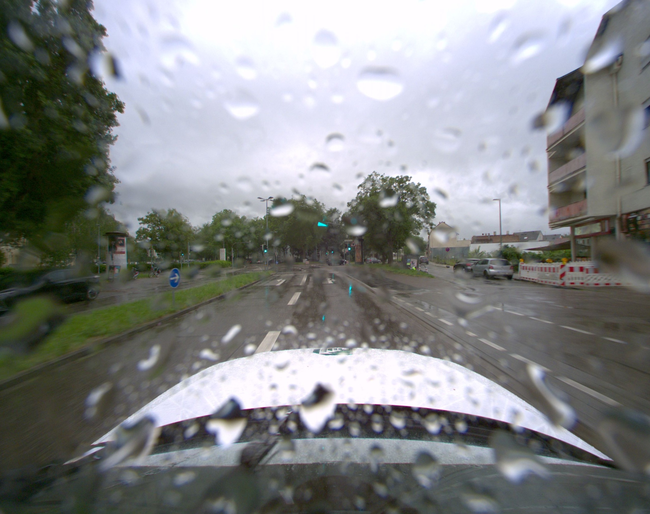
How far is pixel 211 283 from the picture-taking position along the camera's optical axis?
43.5ft

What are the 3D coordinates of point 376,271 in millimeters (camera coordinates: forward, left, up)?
(23536, -4549, -1485)

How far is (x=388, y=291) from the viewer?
10.4m

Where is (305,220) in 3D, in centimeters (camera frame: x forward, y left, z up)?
(6703, 673, 950)

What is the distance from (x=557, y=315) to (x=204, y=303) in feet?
33.6

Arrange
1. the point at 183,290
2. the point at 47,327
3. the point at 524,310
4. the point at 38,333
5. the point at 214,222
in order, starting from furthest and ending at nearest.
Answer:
1. the point at 214,222
2. the point at 183,290
3. the point at 524,310
4. the point at 47,327
5. the point at 38,333

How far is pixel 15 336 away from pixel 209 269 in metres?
3.96

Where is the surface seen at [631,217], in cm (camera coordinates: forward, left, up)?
(1289, -1603, 198)

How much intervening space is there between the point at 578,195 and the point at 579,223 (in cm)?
217

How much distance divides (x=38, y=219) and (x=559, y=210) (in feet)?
108

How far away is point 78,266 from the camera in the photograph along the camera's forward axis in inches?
1390

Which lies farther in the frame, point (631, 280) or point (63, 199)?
point (63, 199)

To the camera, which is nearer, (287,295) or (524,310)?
(524,310)

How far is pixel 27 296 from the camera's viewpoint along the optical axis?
8.75m

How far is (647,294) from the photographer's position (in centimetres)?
944

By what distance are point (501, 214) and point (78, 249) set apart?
55.4 m

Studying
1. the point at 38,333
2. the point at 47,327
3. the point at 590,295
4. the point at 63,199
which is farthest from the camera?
the point at 63,199

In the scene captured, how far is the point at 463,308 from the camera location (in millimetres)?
6586

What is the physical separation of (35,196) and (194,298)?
44.4ft

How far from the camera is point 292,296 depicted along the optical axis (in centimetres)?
993

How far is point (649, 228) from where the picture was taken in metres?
12.1

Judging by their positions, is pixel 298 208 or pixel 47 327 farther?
pixel 298 208

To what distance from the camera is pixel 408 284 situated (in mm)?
12657
